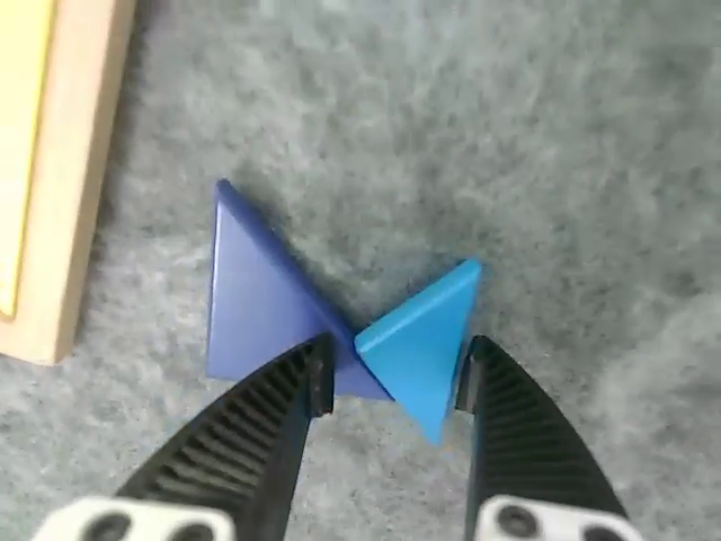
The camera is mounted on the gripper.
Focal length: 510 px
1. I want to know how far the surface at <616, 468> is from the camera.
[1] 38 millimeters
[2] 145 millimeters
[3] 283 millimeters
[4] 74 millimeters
2
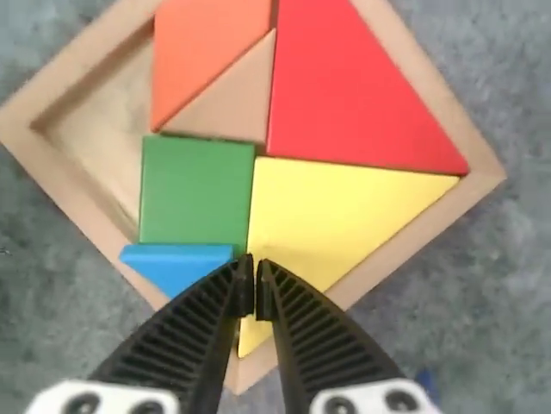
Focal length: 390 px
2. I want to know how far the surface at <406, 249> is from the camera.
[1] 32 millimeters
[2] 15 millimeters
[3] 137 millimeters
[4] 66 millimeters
3
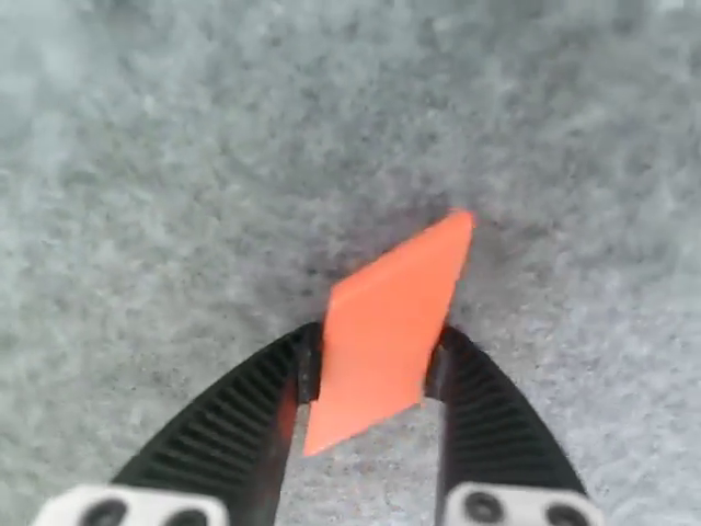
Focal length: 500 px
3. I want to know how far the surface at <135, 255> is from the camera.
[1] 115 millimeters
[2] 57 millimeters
1
